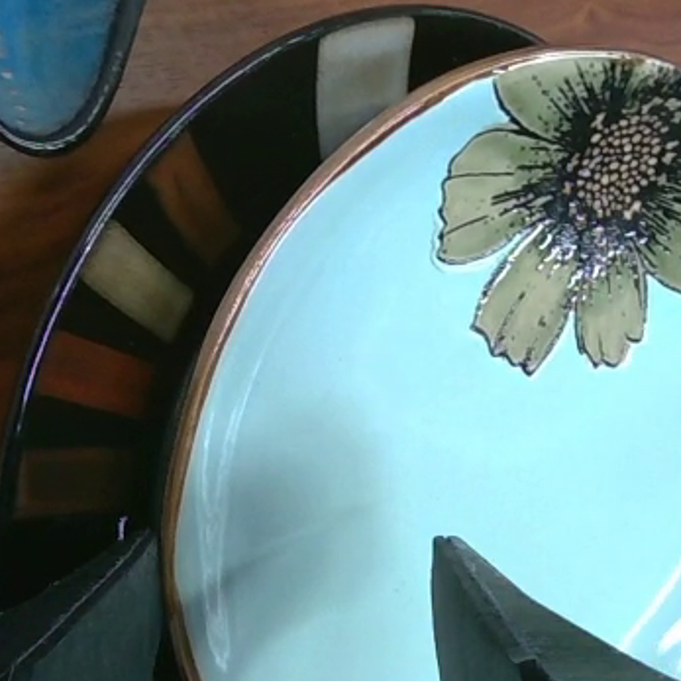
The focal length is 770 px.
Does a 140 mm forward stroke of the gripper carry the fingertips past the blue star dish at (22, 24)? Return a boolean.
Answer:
True
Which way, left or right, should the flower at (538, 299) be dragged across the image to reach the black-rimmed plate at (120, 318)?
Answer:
Left
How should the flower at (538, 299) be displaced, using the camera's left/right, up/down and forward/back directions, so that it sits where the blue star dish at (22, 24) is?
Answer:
Left 105 mm, up 40 mm and back 56 mm
